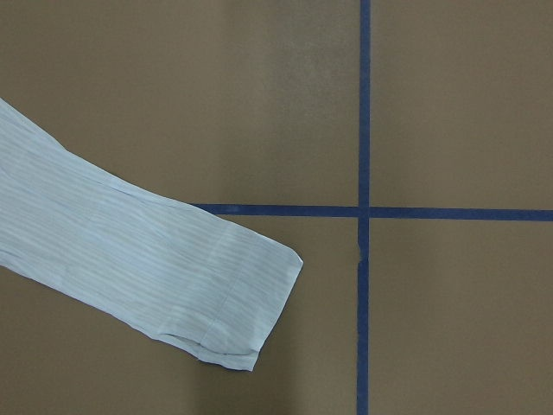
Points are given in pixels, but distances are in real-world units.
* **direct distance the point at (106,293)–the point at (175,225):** 88mm.
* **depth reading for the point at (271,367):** 351mm.
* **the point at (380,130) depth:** 371mm.
